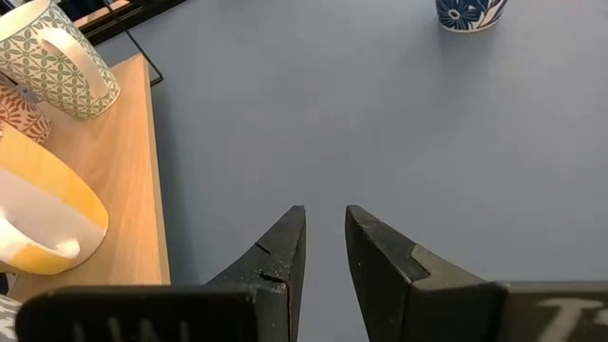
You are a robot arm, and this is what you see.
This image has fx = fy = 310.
In this photo, of the point at (406, 117) and the yellow mug at (43, 218), the more distant one is the point at (406, 117).
The extra depth of the point at (424, 100) over the point at (590, 164) is 7.9 centimetres.
The camera sees the patterned mug at (58, 58) at a depth of 31.1 centimetres.
The actual distance between the patterned mug at (58, 58) and the point at (135, 303) is close to 38.3 centimetres.
